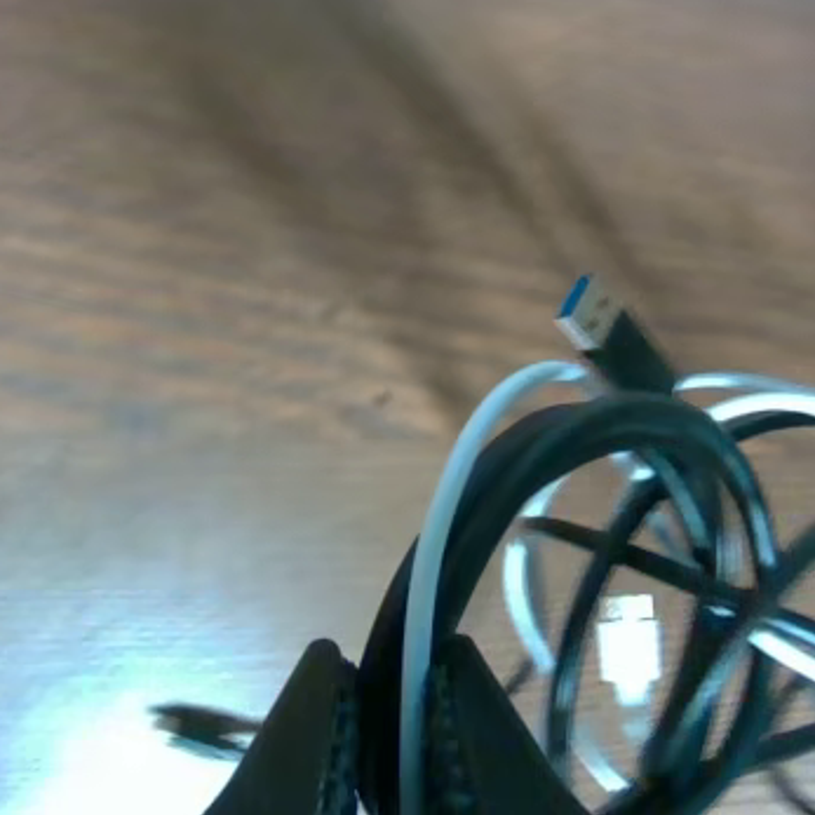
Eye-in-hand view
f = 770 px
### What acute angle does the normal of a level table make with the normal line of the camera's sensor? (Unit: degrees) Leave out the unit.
21

